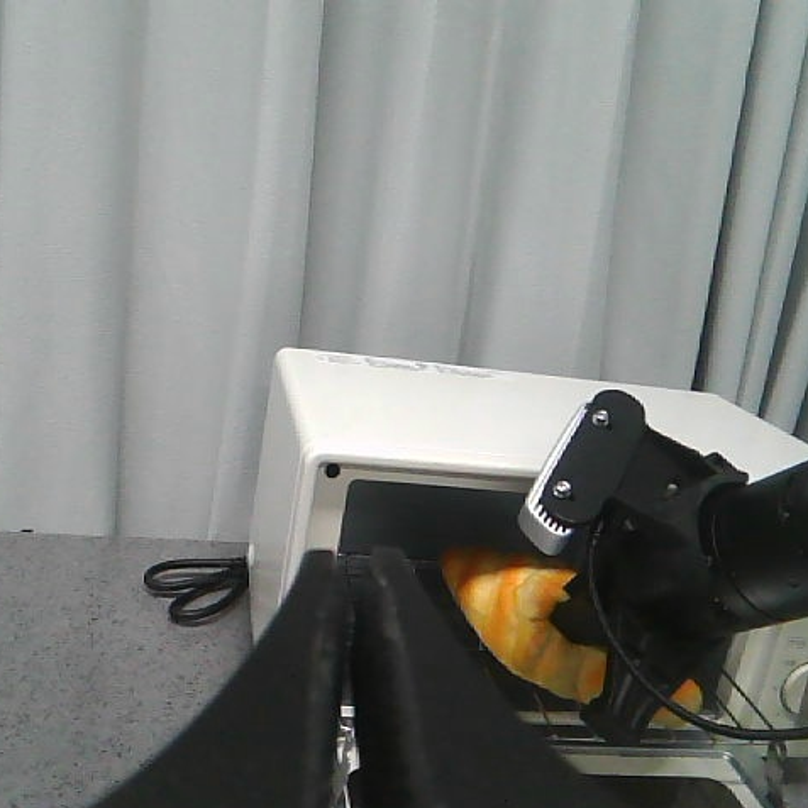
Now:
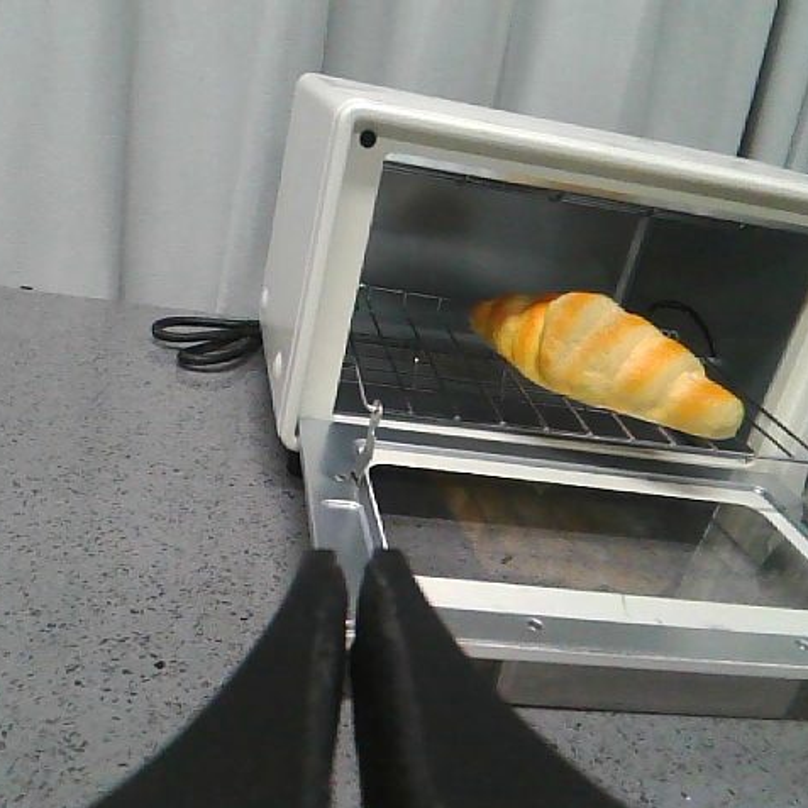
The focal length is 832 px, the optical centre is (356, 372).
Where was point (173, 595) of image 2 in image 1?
out of view
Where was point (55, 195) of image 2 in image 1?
[54, 445]
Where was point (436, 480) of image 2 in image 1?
hidden
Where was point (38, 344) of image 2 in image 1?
[36, 608]
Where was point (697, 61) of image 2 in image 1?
[649, 284]
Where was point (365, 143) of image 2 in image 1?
[330, 474]
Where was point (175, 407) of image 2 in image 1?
[165, 679]
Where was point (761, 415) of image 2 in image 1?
[722, 681]
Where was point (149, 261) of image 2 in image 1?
[144, 494]
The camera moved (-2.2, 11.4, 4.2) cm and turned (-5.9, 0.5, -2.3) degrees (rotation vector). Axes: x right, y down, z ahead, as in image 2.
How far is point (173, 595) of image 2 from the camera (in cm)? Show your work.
Match in image 1: out of view, so can't triangulate
Depth by eye ≈ 35.2 cm
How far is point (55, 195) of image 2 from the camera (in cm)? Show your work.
Match in image 1: (54, 445)
Lens distortion: small
With the camera's turn undone = (54, 445) rotated by (5.9, -0.5, 2.3) degrees = (46, 347)
Parallax in y = 347 − 195 = 152 px
Pixels from centre = 347 − 372 = -25 px
Depth = (focal length × move down − pixels from centre × move ahead) / parallax = (832 × 11.4 − (-25) × 4.2) / 152 = (9484.8 − (-105)) / 152 = 9589.8 / 152 = 63.1 cm
